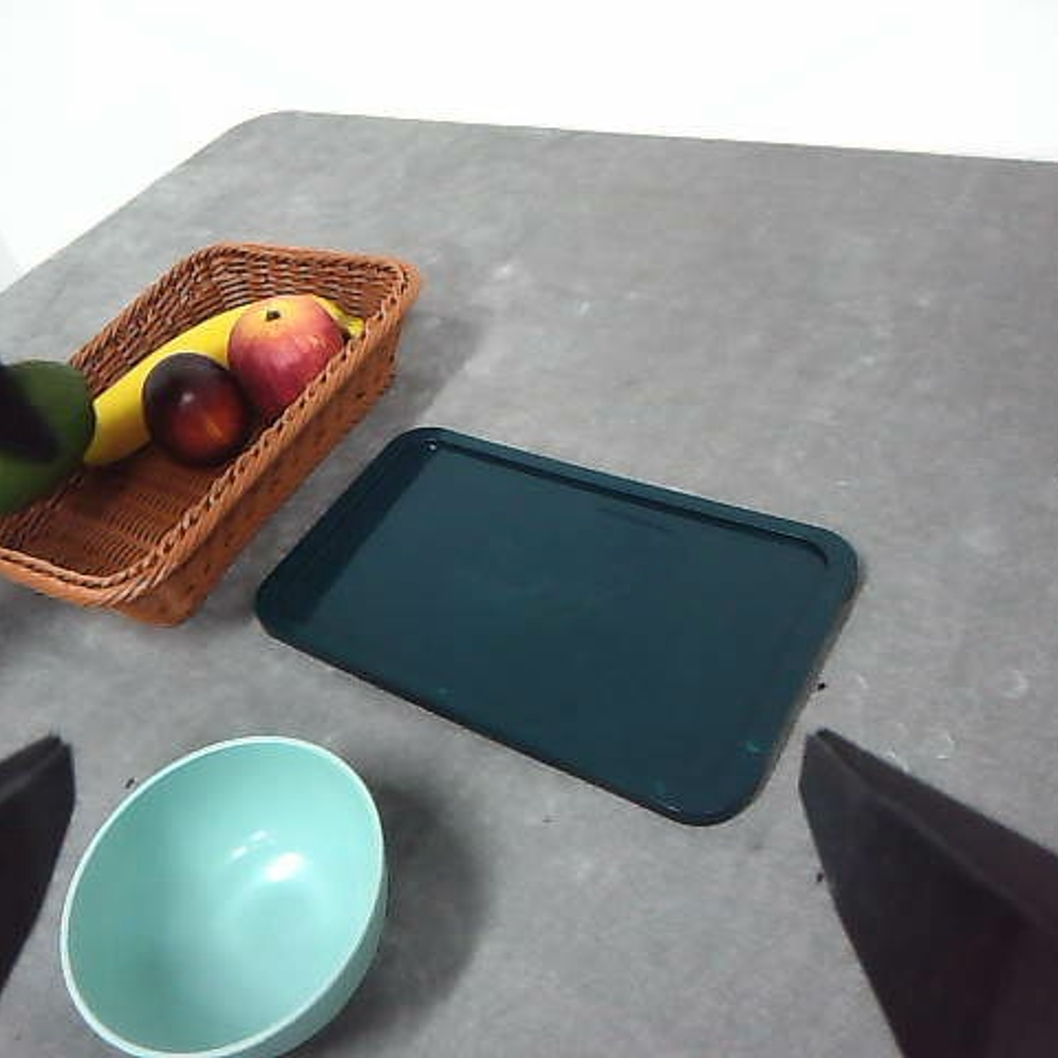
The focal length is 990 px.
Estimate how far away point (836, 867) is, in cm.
11.2
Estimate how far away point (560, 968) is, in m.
0.363
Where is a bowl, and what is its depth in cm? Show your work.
Position in the image: (225, 900)
Edges: (67, 897), (386, 897)
Size in the image = 386 − 67 = 319 px
Physical size ≈ 11.7 cm
Depth = focal length × physical size / size in the image = 990 × 11.7 / 319 = 36.3 cm
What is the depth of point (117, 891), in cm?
37.3
